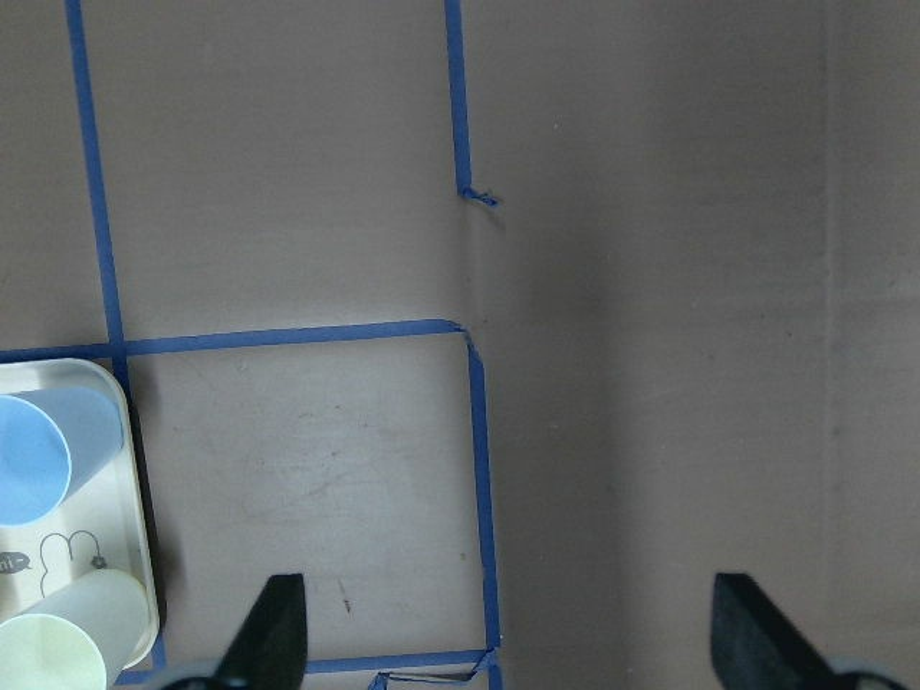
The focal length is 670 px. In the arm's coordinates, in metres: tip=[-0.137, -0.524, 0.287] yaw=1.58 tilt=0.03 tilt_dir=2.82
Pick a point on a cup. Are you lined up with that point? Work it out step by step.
Cup: at (59, 431)
Going straight down, the gripper lands at: (480, 397)
Offset right in the image ≈ -0.239 m
Offset up in the image ≈ -0.001 m
Image right, in the arm's axes = (cos(yaw), sin(yaw)) = (cos(1.58), sin(1.58)) = (-0.009, 1.000)
Image up, in the arm's axes = (-sin(yaw), cos(yaw)) = (-1.000, -0.009)
Move = offset right · image right + offset up · image up = -0.239 · (-0.009, 1.000) + (-0.001) · (-1.000, -0.009) = (0.003, -0.239) m
Goal = tip + move = (-0.137, -0.524) + (0.003, -0.239) = (-0.134, -0.763) m
Distance to move = √(0.003² + (-0.239)²) = 0.239 m
Lined up (within 0.02 m)? 0.239 ≥ 0.02, so no
